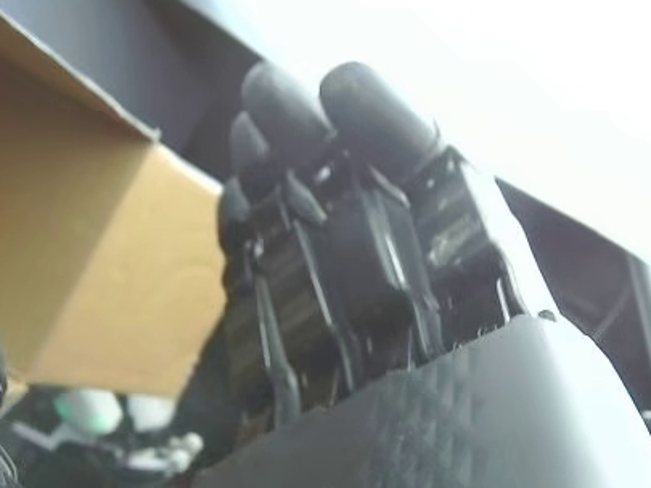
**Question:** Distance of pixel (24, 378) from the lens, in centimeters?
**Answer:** 24.9 cm

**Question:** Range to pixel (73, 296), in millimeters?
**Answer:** 255 mm

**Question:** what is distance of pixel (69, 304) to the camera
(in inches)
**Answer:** 10.0 in

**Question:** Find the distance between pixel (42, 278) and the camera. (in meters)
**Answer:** 0.255 m

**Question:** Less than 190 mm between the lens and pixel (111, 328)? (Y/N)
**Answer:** N

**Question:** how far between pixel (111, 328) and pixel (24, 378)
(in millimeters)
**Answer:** 49 mm

